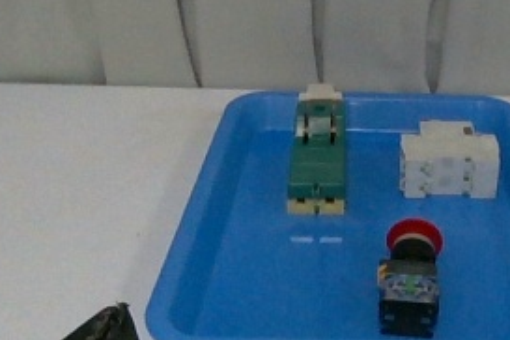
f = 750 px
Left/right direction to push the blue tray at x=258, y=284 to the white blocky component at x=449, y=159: right.
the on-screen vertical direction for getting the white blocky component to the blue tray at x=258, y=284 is down
